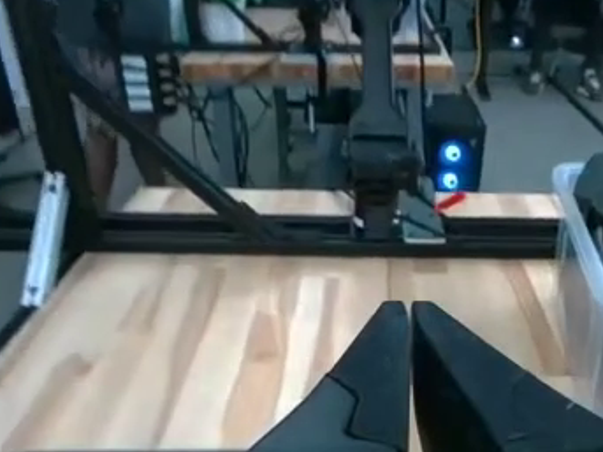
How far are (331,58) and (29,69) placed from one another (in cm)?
112.0

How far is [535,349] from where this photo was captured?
537mm

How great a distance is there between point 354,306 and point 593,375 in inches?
10.36

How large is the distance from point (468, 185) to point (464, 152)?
161 millimetres

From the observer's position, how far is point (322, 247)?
70.7cm

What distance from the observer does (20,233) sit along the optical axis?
2.502 feet

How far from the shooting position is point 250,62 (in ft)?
5.531

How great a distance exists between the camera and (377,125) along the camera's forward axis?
62.8 centimetres

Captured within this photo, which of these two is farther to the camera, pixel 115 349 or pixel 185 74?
pixel 185 74

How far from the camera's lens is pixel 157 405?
20.10 inches

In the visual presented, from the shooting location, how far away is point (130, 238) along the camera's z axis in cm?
74.9

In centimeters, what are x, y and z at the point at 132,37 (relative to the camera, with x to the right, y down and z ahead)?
(-52.5, -59.4, 189.4)

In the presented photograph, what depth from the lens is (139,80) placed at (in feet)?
6.168

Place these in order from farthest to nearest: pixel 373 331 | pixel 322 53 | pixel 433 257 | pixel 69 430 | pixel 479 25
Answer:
pixel 479 25 > pixel 322 53 > pixel 433 257 > pixel 69 430 > pixel 373 331

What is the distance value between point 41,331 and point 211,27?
1454 millimetres

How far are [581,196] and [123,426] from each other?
441mm

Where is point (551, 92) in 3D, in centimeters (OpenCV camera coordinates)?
(195.2, -104.5, 430.4)

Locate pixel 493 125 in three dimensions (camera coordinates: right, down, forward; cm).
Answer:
(127.9, -66.7, 371.4)

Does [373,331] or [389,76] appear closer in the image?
[373,331]

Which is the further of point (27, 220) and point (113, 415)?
point (27, 220)

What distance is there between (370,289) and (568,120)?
11.929 feet

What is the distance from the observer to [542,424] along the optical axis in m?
0.059

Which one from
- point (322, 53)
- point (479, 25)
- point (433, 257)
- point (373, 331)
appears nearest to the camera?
point (373, 331)
